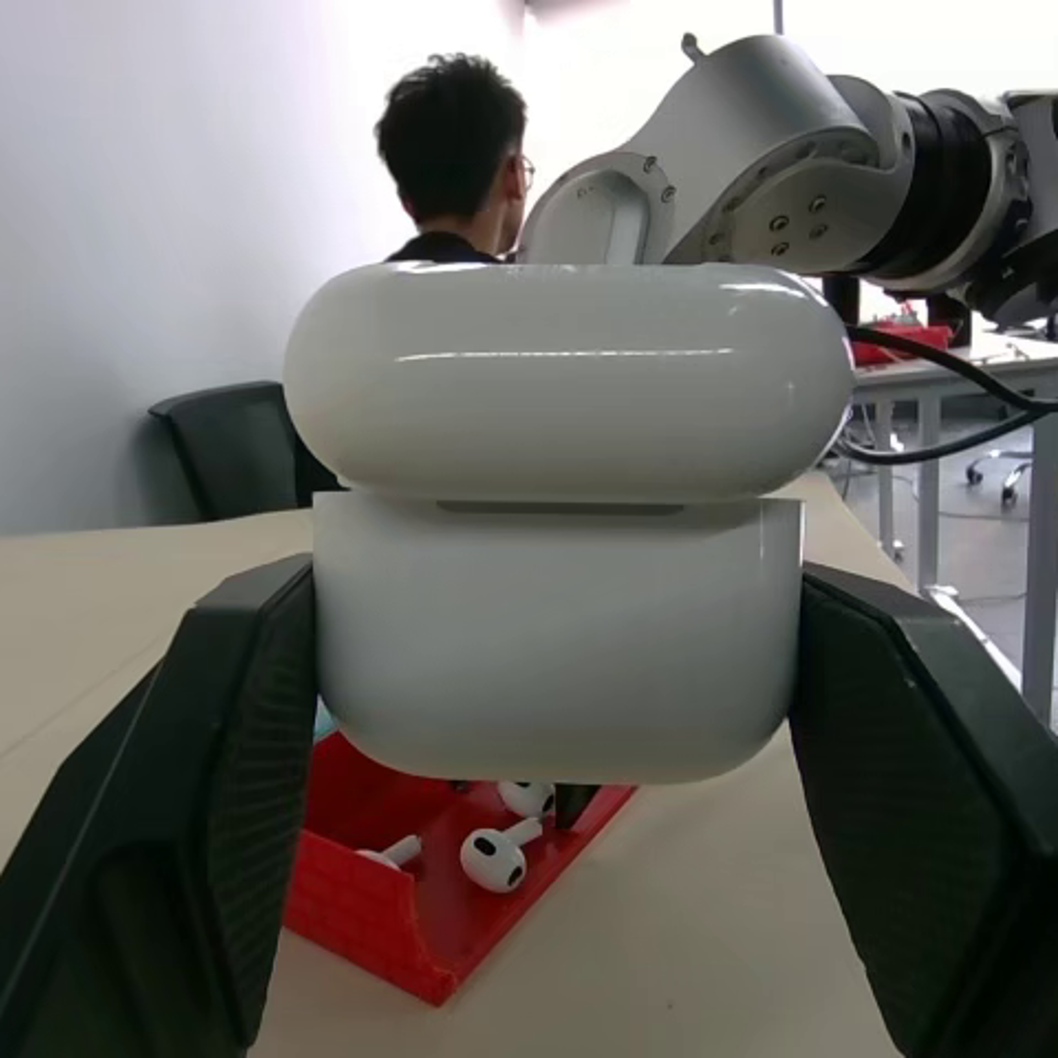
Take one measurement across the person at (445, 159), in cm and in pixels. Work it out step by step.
Actual span ≈ 15.3 cm
Edges: (386, 163), (522, 154)
Span in the image = sqrt((522 - 386)^2 + (163 - 154)^2) = 136 px
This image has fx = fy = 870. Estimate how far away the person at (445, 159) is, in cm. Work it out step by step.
Distance from the camera = focal length * actual span / span in the image = 870 * 15.3 / 136 = 97.9 cm
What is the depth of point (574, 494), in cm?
8.4
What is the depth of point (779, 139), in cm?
22.9
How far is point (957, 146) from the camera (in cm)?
27.4
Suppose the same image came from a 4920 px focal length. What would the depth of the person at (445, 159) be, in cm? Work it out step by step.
Distance from the camera = focal length * actual span / span in the image = 4920 * 15.3 / 136 = 553.5 cm
